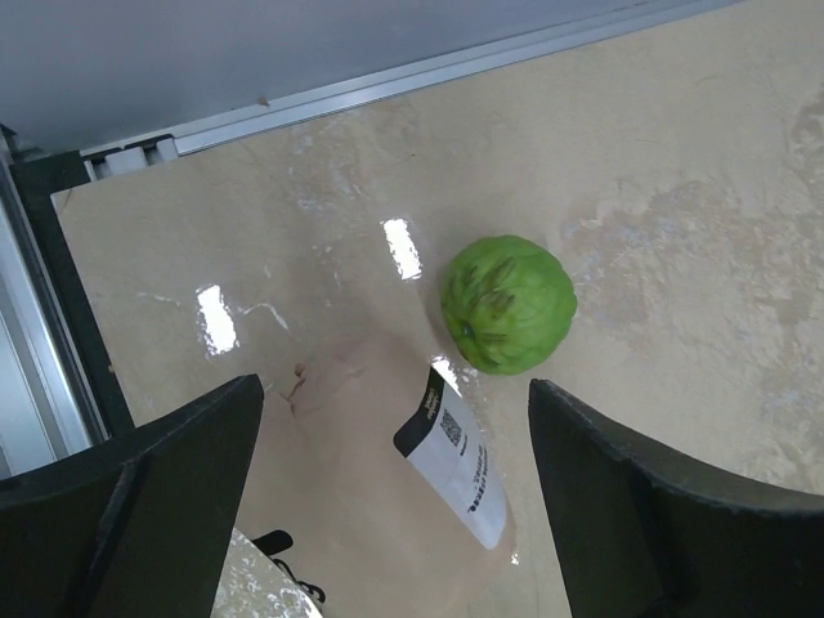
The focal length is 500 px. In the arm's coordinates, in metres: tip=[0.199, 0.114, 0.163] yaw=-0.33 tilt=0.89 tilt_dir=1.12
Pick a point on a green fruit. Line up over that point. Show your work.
Green fruit: at (507, 295)
Going straight down, the gripper lands at: (376, 378)
Gap right in the picture ~ 0.064 m
Gap up in the picture ~ 0.037 m
Picture right, in the arm's axes = (cos(yaw), sin(yaw)) = (cos(-0.33), sin(-0.33)) = (0.946, -0.324)
Picture up, in the arm's axes = (-sin(yaw), cos(yaw)) = (0.324, 0.946)
Move = gap right * picture right + gap up * picture up = 0.064 * (0.946, -0.324) + 0.037 * (0.324, 0.946) = (0.073, 0.014) m
New position = tip + move = (0.199, 0.114) + (0.073, 0.014) = (0.272, 0.128) m
Length of the move = sqrt(0.073**2 + 0.014**2) = 0.074 m
Lined up already (within 0.02 m)? 0.074 >= 0.02, so no
